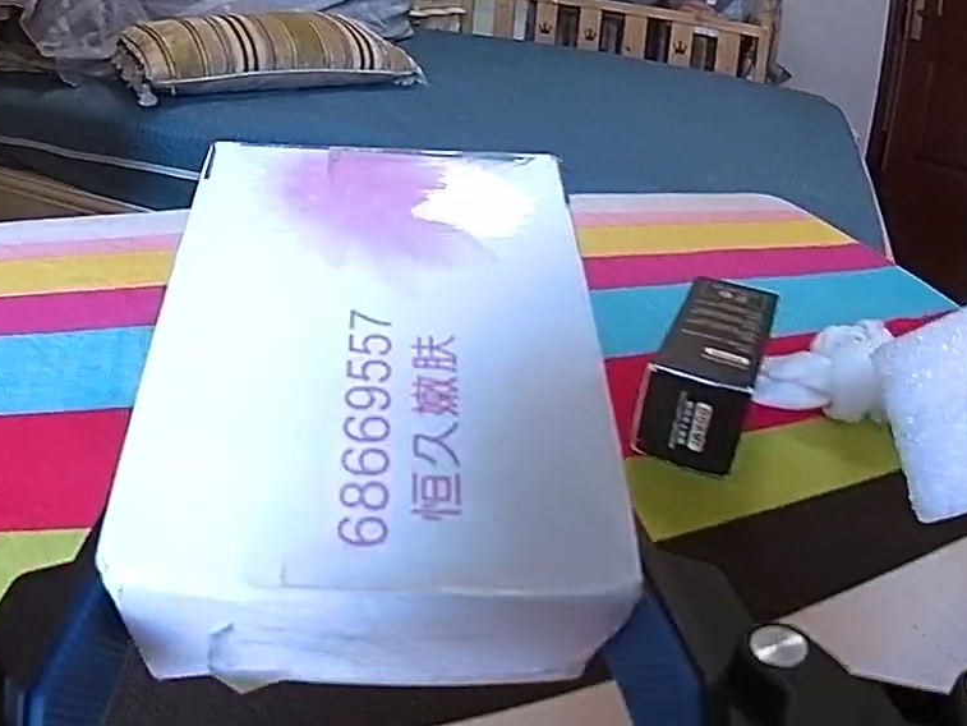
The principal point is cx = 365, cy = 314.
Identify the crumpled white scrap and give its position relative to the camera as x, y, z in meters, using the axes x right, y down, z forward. (0.196, 0.028, 0.288)
